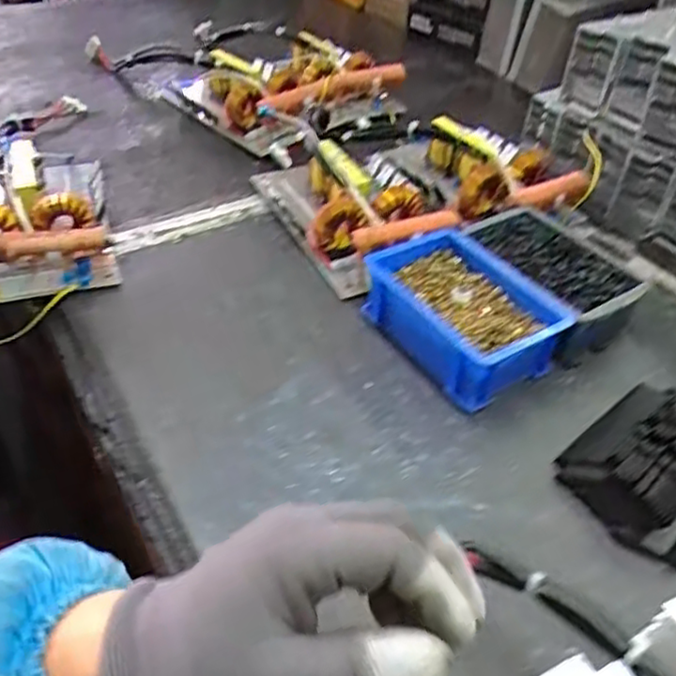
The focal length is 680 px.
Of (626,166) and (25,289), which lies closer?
(25,289)

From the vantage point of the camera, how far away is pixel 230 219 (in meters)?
0.680

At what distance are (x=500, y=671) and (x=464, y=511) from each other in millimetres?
104

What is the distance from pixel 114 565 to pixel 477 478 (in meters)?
0.246

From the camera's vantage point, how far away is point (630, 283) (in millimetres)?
564

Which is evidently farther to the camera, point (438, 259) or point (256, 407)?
point (438, 259)

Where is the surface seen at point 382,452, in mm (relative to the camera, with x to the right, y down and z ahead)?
(31, 79, 471)

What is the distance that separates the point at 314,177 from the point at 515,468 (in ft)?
1.199

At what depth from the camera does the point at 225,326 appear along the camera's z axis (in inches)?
21.54

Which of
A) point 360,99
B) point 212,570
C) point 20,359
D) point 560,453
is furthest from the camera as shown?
point 360,99

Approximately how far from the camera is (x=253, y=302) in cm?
57.6

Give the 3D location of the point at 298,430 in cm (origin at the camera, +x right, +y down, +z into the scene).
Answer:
(-2.8, 6.5, 47.7)

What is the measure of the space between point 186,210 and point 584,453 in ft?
1.424

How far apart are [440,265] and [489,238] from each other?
0.199 feet

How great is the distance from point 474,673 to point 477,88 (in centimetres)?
92.6

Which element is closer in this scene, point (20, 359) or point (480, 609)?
point (480, 609)

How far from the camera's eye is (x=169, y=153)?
78.5 centimetres

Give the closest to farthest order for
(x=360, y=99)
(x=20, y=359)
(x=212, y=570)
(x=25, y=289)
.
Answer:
1. (x=212, y=570)
2. (x=25, y=289)
3. (x=20, y=359)
4. (x=360, y=99)

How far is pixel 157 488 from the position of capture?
432 mm

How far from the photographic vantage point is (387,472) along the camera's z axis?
457 millimetres

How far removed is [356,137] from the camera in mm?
790

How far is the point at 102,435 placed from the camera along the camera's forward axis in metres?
0.477

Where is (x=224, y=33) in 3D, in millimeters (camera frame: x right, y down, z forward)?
(-184, -496, 1103)
